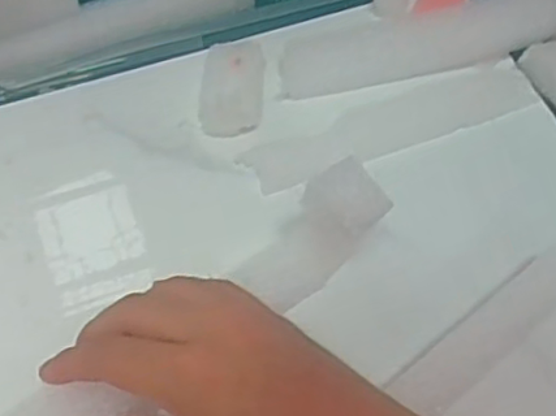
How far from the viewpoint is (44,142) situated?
1.369ft

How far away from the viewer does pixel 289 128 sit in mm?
431

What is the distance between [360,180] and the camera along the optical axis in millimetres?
330

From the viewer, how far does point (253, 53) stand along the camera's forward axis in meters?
0.442

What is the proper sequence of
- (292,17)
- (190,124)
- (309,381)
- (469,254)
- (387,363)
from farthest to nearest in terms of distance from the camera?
1. (292,17)
2. (190,124)
3. (469,254)
4. (387,363)
5. (309,381)

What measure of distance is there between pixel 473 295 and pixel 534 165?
9.8 centimetres

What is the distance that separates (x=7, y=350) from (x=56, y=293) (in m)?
0.035

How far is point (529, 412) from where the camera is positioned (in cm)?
35.5

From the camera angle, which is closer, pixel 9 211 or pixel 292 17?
pixel 9 211

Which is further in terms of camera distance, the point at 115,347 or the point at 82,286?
the point at 82,286

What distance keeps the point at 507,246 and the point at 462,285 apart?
3.8 cm

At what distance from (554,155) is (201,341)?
0.241 metres

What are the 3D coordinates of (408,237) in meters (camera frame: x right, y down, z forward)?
(0.064, 0.015, 0.395)

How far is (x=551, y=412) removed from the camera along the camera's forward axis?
35.9 centimetres

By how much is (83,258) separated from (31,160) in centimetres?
6.5

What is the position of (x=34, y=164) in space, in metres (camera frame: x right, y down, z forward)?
(-0.128, -0.023, 0.410)

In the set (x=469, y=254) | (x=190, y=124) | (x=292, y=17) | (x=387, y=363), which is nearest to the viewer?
(x=387, y=363)

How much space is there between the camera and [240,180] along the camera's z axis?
0.413m

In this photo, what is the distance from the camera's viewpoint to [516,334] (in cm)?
37.3

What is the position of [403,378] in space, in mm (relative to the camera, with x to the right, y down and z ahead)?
(54, 74, 345)

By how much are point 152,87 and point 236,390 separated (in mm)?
217

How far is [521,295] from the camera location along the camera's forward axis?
379mm

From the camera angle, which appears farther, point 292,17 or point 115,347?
point 292,17
